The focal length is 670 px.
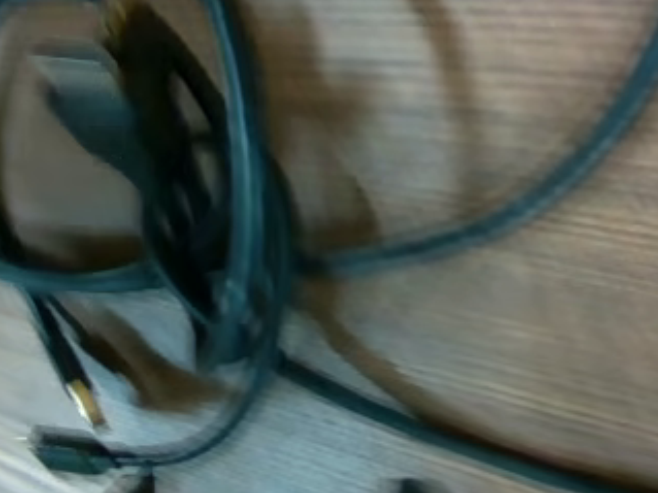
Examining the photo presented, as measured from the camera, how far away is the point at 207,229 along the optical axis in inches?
6.12

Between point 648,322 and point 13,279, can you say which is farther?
point 13,279

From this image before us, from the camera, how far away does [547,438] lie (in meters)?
0.15

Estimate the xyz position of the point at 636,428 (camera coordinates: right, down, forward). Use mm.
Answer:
(65, 39, 145)

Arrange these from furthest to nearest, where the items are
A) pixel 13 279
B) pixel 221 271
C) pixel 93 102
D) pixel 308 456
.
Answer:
pixel 13 279 → pixel 308 456 → pixel 221 271 → pixel 93 102

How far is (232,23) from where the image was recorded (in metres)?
0.16

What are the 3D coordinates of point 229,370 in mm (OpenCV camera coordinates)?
(-28, 35, 185)

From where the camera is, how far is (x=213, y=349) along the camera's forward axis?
163mm

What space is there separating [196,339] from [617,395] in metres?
0.10

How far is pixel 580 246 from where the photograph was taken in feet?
0.47

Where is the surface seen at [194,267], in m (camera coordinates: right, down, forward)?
(-0.032, 0.005, 0.158)

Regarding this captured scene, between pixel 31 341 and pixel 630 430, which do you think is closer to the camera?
pixel 630 430

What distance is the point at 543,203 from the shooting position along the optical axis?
0.14 m

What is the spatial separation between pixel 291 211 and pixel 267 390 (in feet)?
0.17

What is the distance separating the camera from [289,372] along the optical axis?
0.18 metres

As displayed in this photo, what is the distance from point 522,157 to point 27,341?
166mm

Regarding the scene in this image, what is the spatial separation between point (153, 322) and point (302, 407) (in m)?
0.05

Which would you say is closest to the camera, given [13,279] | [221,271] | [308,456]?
[221,271]

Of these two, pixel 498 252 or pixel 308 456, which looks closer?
pixel 498 252

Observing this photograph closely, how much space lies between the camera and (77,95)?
0.13 m

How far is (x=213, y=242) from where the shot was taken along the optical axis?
0.510 ft

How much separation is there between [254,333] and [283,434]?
38mm
